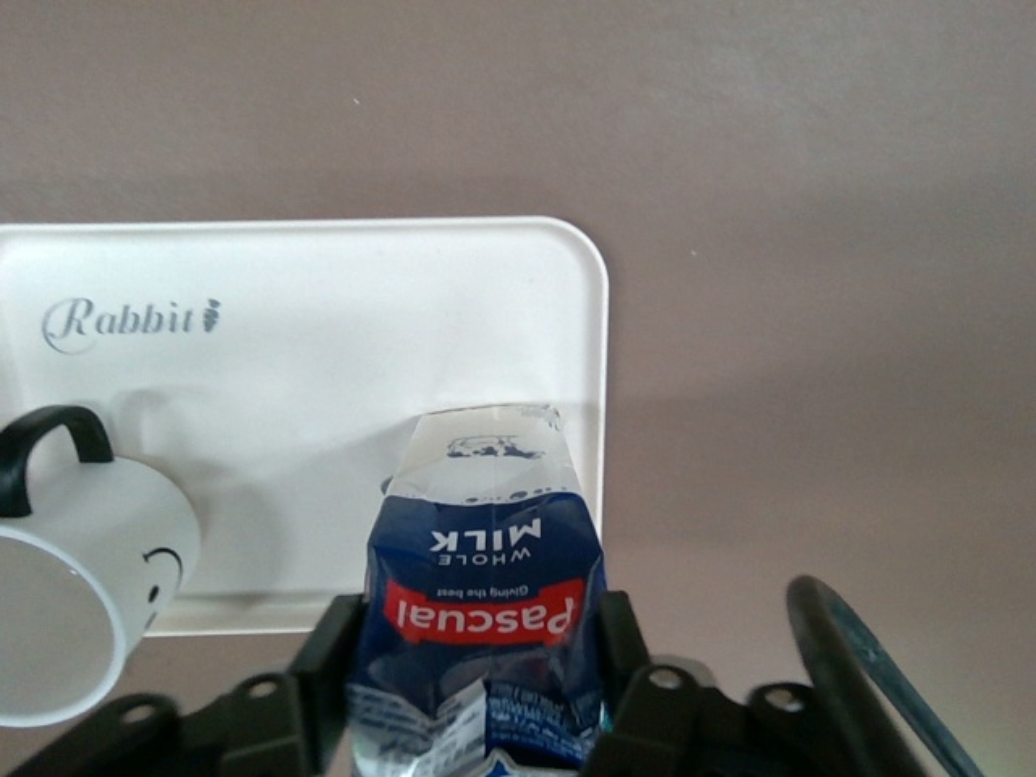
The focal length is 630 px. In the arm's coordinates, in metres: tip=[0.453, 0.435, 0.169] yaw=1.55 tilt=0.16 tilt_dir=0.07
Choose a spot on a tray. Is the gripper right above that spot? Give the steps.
Tray: at (264, 363)
Going straight down, the gripper lands at: (480, 619)
Error right in the picture ~ -0.113 m
Error up in the picture ~ 0.032 m
Picture right, in the arm's axes = (cos(yaw), sin(yaw)) = (cos(1.55), sin(1.55)) = (0.021, 1.000)
Picture up, in the arm's axes = (-sin(yaw), cos(yaw)) = (-1.000, 0.021)
Move = error right * picture right + error up * picture up = -0.113 * (0.021, 1.000) + 0.032 * (-1.000, 0.021) = (-0.034, -0.112) m
New position = tip + move = (0.453, 0.435) + (-0.034, -0.112) = (0.419, 0.323) m
Distance to move = sqrt((-0.034)**2 + (-0.112)**2) = 0.117 m
Lined up (within 0.02 m)? 0.117 >= 0.02, so no
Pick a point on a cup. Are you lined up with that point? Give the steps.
Cup: at (99, 554)
Going straight down, the gripper lands at: (480, 619)
Error right in the picture ~ -0.162 m
Error up in the picture ~ -0.031 m, after correcting for the viewing angle (in raw pixels, the point is above the landing spot)
Picture right, in the arm's axes = (cos(yaw), sin(yaw)) = (cos(1.55), sin(1.55)) = (0.021, 1.000)
Picture up, in the arm's axes = (-sin(yaw), cos(yaw)) = (-1.000, 0.021)
Move = error right * picture right + error up * picture up = -0.162 * (0.021, 1.000) + (-0.031) * (-1.000, 0.021) = (0.028, -0.163) m
New position = tip + move = (0.453, 0.435) + (0.028, -0.163) = (0.481, 0.272) m
Distance to move = sqrt(0.028**2 + (-0.163)**2) = 0.165 m
Lined up (within 0.02 m)? 0.165 >= 0.02, so no
